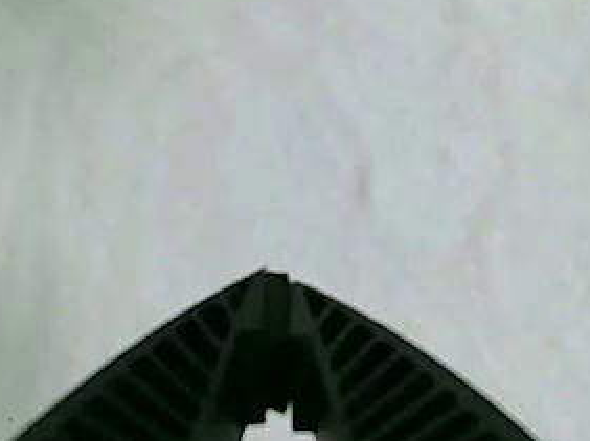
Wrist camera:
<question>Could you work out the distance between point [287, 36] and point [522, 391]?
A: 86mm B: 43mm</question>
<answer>A: 86mm</answer>
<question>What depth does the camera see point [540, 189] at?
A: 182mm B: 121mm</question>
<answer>A: 182mm</answer>
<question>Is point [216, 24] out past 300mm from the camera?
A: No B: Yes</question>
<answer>A: No</answer>
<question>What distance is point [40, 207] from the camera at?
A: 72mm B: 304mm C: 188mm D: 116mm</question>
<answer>C: 188mm</answer>
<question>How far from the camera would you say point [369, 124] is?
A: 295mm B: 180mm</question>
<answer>B: 180mm</answer>
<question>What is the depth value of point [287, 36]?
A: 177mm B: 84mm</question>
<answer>A: 177mm</answer>
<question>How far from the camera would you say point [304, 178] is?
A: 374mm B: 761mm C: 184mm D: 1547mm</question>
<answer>C: 184mm</answer>
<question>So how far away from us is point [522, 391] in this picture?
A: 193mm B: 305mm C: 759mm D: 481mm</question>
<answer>A: 193mm</answer>
